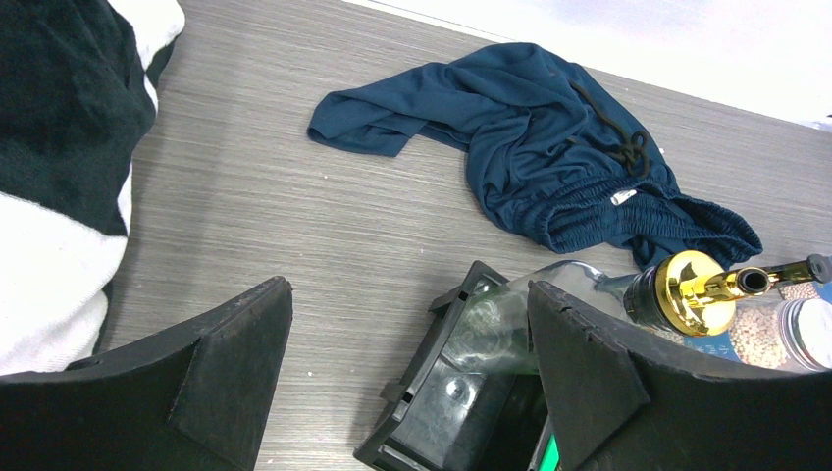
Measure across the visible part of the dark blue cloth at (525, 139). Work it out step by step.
True size ≈ 44.3 cm
Edges: (392, 77), (761, 250)
Apparent size = √((761 − 392)² + (250 − 77)²) = 408 px
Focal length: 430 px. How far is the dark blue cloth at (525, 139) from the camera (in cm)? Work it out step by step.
Distance = focal length × true size ÷ apparent size = 430 × 44.3 ÷ 408 = 46.7 cm
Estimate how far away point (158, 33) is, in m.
0.328
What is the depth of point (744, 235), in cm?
46.6
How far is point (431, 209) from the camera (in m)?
0.445
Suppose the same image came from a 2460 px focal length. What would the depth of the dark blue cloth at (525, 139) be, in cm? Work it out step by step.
Distance = focal length × true size ÷ apparent size = 2460 × 44.3 ÷ 408 = 267.1 cm
